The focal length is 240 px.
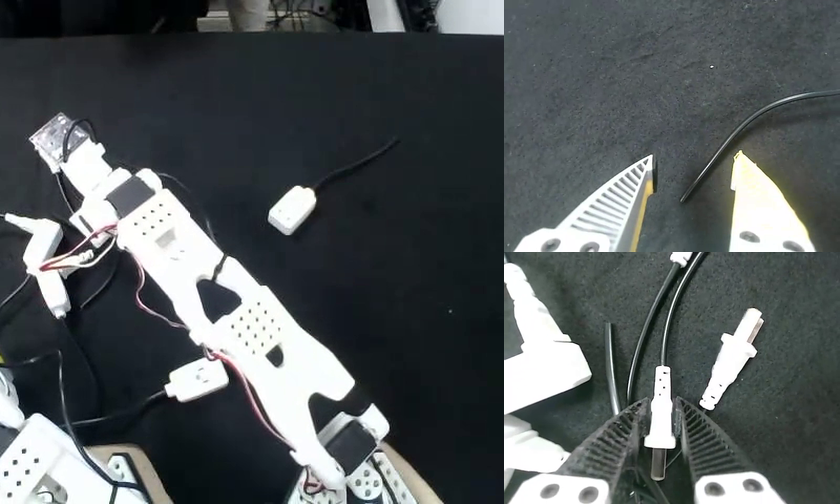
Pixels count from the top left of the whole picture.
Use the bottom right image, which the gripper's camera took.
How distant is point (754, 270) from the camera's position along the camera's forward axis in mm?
132

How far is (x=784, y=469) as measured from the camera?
0.431 ft

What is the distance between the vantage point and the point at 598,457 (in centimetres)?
9.0

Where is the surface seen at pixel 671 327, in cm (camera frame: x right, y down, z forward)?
(0.1, -2.6, 13.1)

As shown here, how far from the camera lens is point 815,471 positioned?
0.432ft

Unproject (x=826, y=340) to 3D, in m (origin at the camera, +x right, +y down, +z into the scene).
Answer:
(0.088, -0.019, 0.133)

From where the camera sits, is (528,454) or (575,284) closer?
(528,454)

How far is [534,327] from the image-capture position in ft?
0.357

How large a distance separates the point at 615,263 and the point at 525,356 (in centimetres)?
6.8

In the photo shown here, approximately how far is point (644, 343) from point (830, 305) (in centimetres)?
10.6

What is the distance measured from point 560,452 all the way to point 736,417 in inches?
3.63

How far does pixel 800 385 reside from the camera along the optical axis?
0.434ft

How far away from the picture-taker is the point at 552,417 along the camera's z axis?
129mm

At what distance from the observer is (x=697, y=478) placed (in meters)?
0.081

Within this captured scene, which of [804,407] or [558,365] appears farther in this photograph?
[804,407]
